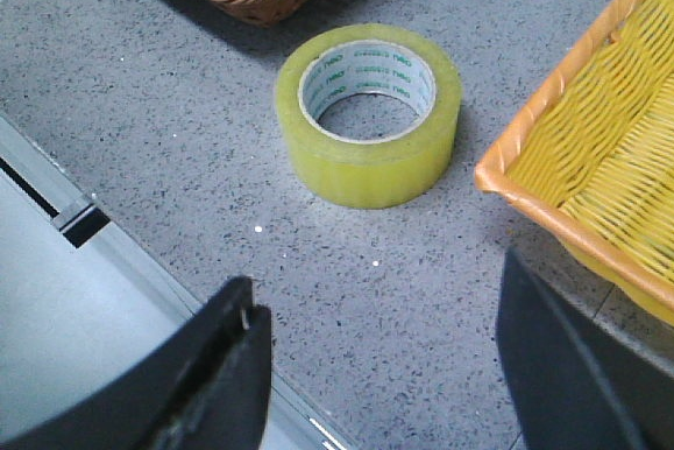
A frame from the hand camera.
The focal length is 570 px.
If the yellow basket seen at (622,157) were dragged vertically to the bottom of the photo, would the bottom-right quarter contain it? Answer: yes
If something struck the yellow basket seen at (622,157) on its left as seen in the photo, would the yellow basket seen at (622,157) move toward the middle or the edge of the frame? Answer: the edge
